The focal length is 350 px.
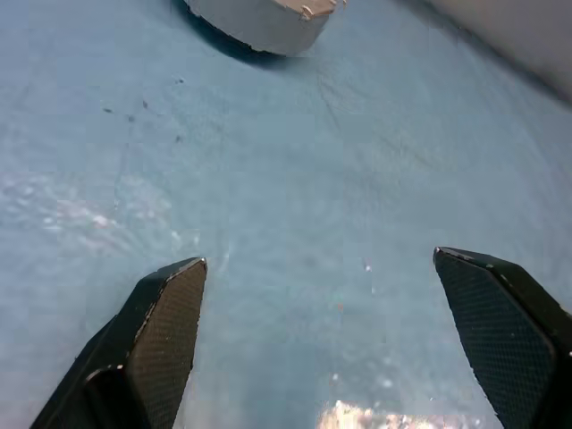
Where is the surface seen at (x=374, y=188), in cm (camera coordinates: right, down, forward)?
(4.9, -1.6, 19.6)

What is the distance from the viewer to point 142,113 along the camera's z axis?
14.1 centimetres

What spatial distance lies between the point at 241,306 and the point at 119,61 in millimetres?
117

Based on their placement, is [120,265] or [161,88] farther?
[161,88]

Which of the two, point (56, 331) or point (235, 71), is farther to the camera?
point (235, 71)

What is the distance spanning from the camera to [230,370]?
0.11 m

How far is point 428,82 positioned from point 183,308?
321mm

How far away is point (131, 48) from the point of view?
156 mm

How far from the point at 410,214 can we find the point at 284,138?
0.09 meters

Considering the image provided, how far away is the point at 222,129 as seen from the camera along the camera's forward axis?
0.16 metres

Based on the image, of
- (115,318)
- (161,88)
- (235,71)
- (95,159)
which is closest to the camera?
(115,318)

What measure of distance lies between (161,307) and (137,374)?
1.4 centimetres

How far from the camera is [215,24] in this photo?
0.601 feet

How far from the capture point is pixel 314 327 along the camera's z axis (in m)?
0.13

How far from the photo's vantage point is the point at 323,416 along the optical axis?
117 mm

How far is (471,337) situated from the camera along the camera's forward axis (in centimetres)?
8.6

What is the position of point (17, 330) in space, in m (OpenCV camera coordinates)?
(-0.071, 0.030, 0.090)

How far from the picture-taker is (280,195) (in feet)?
0.51

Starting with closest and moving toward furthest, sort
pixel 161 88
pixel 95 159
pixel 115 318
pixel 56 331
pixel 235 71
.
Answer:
pixel 115 318 → pixel 56 331 → pixel 95 159 → pixel 161 88 → pixel 235 71

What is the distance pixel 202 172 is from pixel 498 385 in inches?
4.53

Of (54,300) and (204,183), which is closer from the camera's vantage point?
(54,300)

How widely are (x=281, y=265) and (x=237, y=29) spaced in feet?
0.42

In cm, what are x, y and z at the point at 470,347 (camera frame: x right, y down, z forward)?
(4.6, 3.3, 8.7)
